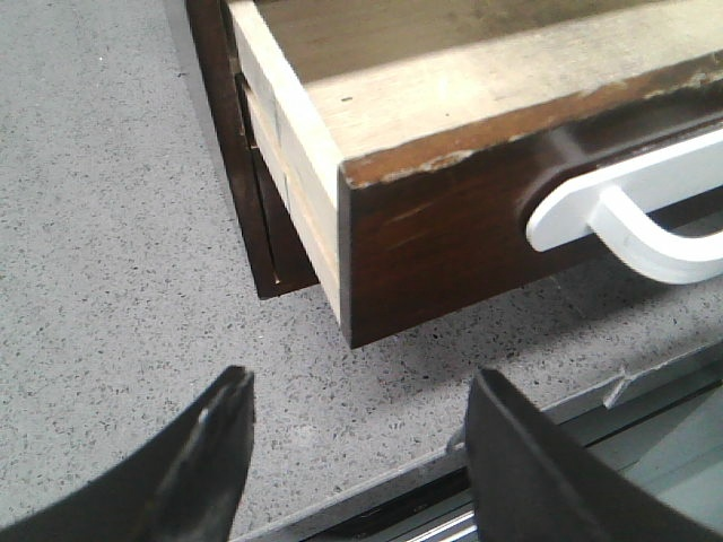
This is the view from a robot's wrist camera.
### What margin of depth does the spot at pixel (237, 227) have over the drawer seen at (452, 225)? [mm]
Roughly 145 millimetres

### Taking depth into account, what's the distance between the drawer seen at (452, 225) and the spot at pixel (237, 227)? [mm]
Roughly 171 millimetres

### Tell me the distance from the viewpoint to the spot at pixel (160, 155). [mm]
Roughly 417 millimetres

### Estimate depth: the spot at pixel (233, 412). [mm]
Roughly 94 millimetres

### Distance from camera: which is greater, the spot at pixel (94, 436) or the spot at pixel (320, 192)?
The spot at pixel (94, 436)

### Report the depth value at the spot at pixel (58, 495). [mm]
Roughly 264 millimetres

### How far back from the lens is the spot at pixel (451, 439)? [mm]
Roughly 281 millimetres

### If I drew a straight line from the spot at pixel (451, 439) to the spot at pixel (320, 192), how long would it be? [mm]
Roughly 173 millimetres

